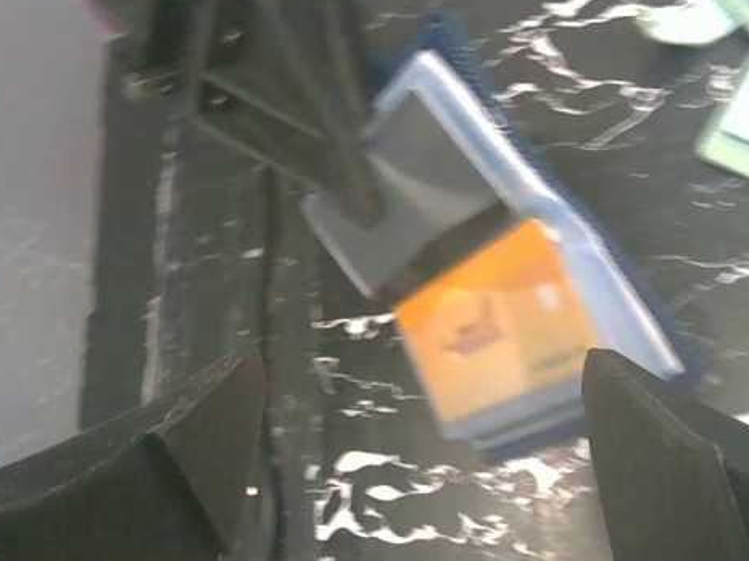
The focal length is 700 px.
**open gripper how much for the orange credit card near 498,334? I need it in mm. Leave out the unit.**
52

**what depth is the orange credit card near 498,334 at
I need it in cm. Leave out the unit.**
25.3

